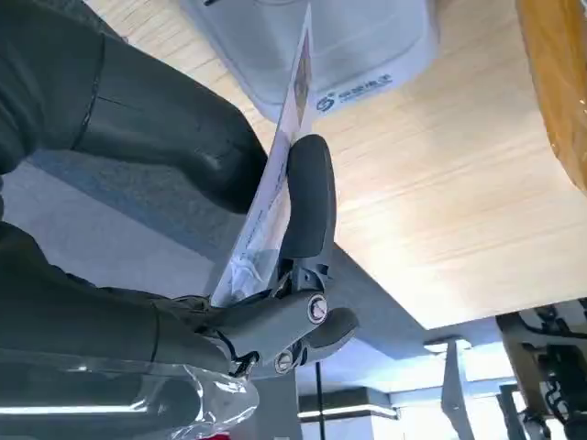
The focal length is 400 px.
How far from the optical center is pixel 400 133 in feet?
0.819

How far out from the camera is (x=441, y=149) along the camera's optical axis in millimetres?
265

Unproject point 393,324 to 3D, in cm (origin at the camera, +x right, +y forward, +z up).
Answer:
(72.9, 292.4, -76.1)

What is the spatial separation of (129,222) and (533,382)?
2015mm

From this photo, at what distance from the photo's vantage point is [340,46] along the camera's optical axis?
0.537 feet

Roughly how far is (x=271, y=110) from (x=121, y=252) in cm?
179.7

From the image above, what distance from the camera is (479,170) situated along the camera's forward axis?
286 millimetres

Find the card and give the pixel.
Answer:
(270, 188)

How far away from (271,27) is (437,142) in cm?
14.8

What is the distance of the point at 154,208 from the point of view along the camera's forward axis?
153.2 cm

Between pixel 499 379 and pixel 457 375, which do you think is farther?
pixel 499 379

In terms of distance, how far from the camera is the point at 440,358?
12.777 feet

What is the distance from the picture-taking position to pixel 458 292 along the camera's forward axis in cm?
47.2

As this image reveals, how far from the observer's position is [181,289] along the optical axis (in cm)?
216.5

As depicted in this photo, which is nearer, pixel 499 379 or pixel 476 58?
pixel 476 58

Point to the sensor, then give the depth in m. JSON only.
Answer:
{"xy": [327, 47], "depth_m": 0.164}

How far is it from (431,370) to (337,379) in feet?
3.369

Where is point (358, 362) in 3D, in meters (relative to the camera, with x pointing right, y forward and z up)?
(0.618, 3.841, -1.377)

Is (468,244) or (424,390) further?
(424,390)
